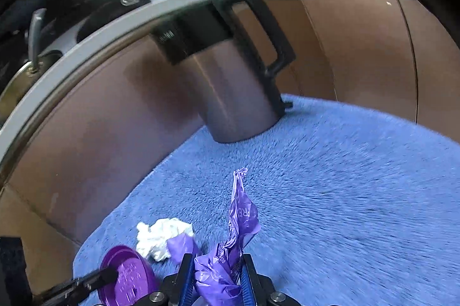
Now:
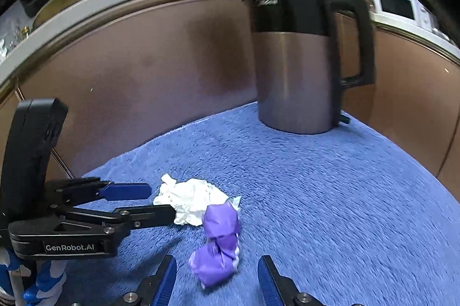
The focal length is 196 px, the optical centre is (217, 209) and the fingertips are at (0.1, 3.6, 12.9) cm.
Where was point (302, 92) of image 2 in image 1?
[236, 99]
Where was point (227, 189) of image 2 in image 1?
[192, 217]
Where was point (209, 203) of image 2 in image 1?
[170, 238]
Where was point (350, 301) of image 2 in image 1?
[316, 287]
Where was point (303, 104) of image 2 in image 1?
[242, 110]
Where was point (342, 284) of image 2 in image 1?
[304, 272]
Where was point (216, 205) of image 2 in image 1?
[172, 239]
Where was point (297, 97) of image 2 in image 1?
[234, 106]
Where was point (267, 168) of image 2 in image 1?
[222, 186]
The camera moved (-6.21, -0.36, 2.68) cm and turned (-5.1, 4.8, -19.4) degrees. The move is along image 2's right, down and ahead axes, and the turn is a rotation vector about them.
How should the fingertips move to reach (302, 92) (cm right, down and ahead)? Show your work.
Same point in image 1: (236, 99)
Lens distortion: too large to triangulate
Estimated depth: about 22.6 cm
Right of the camera: about 12.4 cm
Down from the camera: about -17.0 cm
From the fingertips = (right, down, depth) - fingertips = (12.4, -17.0, 22.6) - (0.1, 3.6, 12.9) = (12.3, -20.6, 9.7) cm
Between the fingers? no
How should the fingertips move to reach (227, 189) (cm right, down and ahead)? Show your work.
Same point in image 1: (192, 217)
Lens distortion: small
Corrected for the turn = (192, 217) rotated by (5.1, -4.8, 19.4) degrees = (177, 188)
Shift in x = 177 - 227 = -50 px
Pixels from centre = 177 - 217 = -40 px
Depth = (focal length * move right - pixels from centre * move ahead) / shift = (196 * (-6.21) - (-40) * 2.68) / (-50) = (-1217.16 - (-107.2)) / (-50) = -1109.96 / (-50) = 22.2 cm
Right of the camera = (x - centre x) * depth / focal length = (227 - 217) * 22.2 / 196 = 1.1 cm
Down from the camera = (y - centre y) * depth / focal length = (189 - 209) * 22.2 / 196 = -2.3 cm
From the fingertips = (right, down, depth) - fingertips = (1.1, -2.3, 22.2) - (0.1, 3.6, 12.9) = (1.0, -5.9, 9.3) cm
Between the fingers? no
